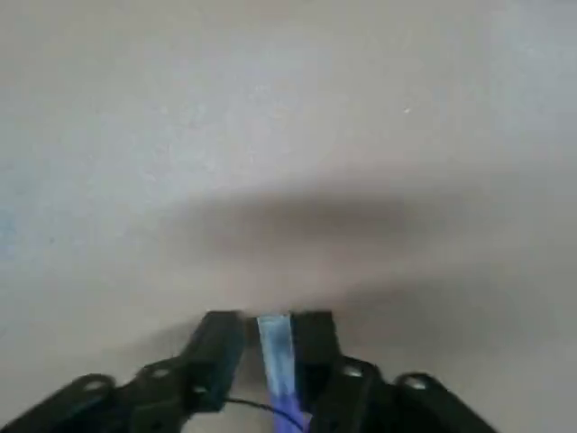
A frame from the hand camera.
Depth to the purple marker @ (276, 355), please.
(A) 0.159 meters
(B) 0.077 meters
A
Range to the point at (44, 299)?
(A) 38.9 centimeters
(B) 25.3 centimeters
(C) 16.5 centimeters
C
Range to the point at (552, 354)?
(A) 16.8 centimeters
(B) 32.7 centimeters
A
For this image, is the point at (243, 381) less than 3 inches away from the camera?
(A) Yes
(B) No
B
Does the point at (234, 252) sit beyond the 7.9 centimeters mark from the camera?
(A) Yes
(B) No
A
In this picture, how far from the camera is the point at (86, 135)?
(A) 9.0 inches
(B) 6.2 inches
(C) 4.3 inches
B
